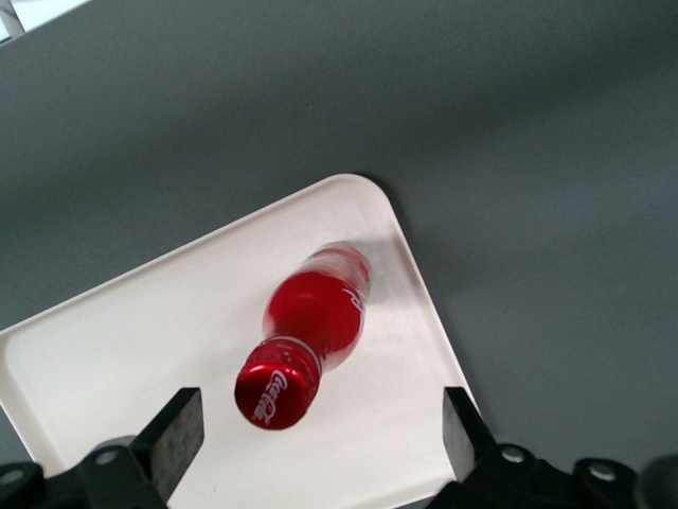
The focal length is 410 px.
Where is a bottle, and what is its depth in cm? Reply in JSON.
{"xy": [314, 315], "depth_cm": 18.5}
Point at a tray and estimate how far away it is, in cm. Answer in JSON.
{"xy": [90, 366], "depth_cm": 34.1}
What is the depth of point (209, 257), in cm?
31.8
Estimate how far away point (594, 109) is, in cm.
28.1
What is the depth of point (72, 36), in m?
0.297
